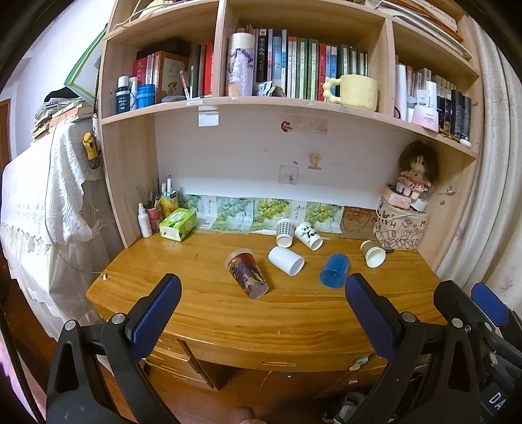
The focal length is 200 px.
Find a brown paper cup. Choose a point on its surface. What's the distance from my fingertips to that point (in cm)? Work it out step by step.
Where the fingertips would meet: at (261, 270), depth ≈ 13.1 cm
Brown paper cup: at (241, 264), depth ≈ 48.0 cm
Forward = object depth - fingertip depth = 48.0 - 13.1 = 34.9 cm
Right of the fingertips ≈ -4.8 cm
Down from the fingertips ≈ 7.9 cm
Distance = √(forward² + right² + down²) = √(34.9² + (-4.8)² + 7.9²) = 36.1 cm
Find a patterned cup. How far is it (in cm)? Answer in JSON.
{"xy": [285, 228], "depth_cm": 66.4}
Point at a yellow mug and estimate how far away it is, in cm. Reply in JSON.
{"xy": [358, 89], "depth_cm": 33.3}
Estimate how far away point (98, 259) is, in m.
0.533
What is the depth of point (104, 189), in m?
0.518
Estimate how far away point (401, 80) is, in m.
0.318
